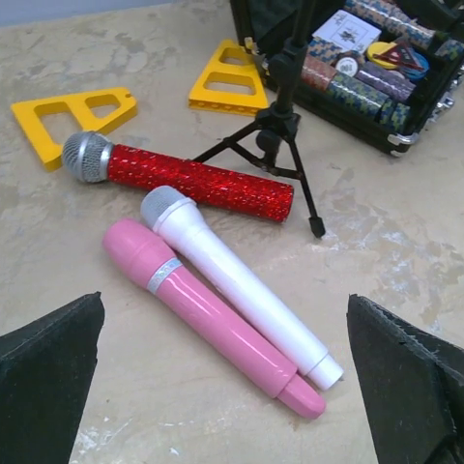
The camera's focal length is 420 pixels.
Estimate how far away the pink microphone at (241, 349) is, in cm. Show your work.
Actual size ≈ 23.1 cm
Edge pixels: (111, 226), (313, 418)
Size in pixels = √((313 − 111)² + (418 − 226)²) = 279 px
Distance from the camera = focal length × actual size / size in pixels = 420 × 23.1 / 279 = 34.8 cm
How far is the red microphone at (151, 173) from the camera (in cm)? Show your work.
Actual size ≈ 22.5 cm
Edge pixels: (62, 149), (289, 211)
Size in pixels = √((289 − 62)² + (211 − 149)²) = 235 px
Distance from the camera = focal length × actual size / size in pixels = 420 × 22.5 / 235 = 40.2 cm
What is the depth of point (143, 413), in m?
0.33
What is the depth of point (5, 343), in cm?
9.7
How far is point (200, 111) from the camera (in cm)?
50.2
